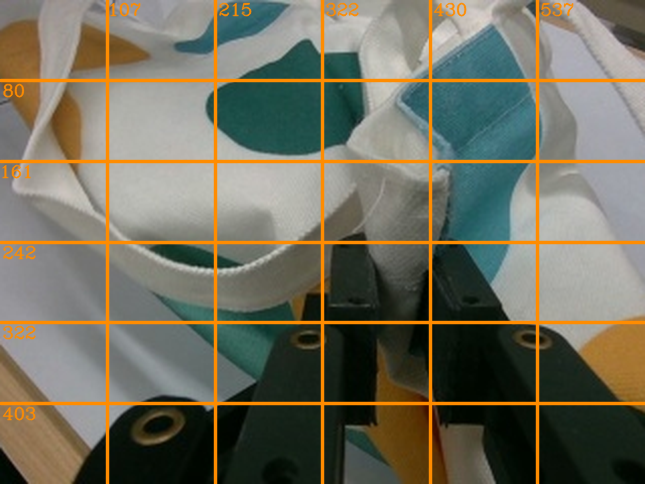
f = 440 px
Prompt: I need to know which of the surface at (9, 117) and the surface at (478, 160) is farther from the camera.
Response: surface at (9, 117)

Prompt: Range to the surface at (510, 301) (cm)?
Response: 9.6

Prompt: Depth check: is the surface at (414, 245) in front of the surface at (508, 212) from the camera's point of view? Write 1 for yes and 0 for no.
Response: 1

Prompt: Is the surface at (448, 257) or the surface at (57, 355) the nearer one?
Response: surface at (448, 257)

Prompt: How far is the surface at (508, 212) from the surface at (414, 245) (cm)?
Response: 3.6

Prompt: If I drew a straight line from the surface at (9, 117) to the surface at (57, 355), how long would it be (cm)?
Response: 16.7

